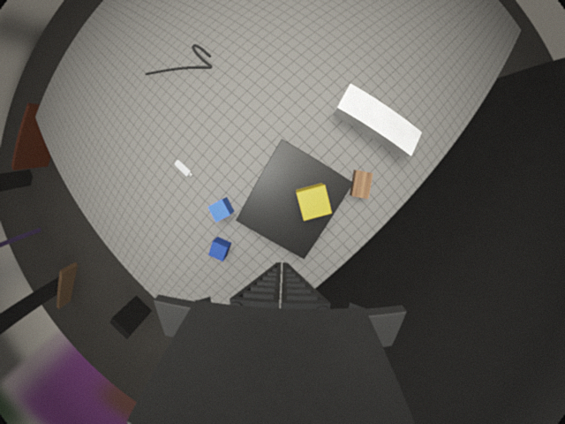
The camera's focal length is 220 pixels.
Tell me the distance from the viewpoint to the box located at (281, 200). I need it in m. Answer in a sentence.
The depth of the box located at (281, 200) is 0.356 m.

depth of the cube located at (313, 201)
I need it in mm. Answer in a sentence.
Measured from the camera, the cube located at (313, 201) is 310 mm away.

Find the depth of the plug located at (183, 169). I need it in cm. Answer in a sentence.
The plug located at (183, 169) appears at a camera distance of 37.5 cm.

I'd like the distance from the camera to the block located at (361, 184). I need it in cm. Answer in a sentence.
The depth of the block located at (361, 184) is 35.6 cm.

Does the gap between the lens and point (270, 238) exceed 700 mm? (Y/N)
N

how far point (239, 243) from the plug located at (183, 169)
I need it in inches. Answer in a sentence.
The vector from point (239, 243) to the plug located at (183, 169) has a length of 7.1 in.

